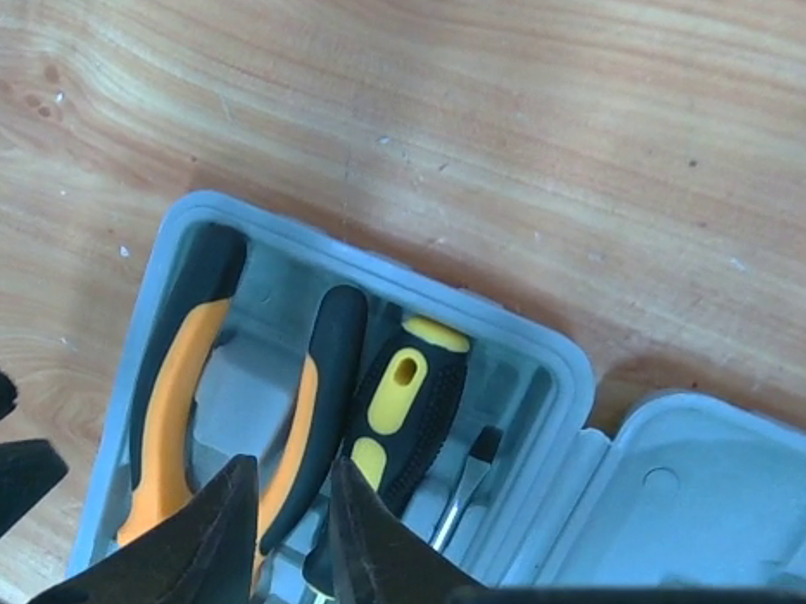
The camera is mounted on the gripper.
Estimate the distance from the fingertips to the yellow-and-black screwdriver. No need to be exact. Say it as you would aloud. Thirty-seven millimetres.
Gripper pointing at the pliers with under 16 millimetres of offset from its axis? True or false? False.
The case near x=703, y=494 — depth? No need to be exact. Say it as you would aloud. One hundred seventy-one millimetres.
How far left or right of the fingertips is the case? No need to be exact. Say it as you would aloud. Right one hundred four millimetres.
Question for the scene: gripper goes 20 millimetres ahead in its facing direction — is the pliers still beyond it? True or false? True.
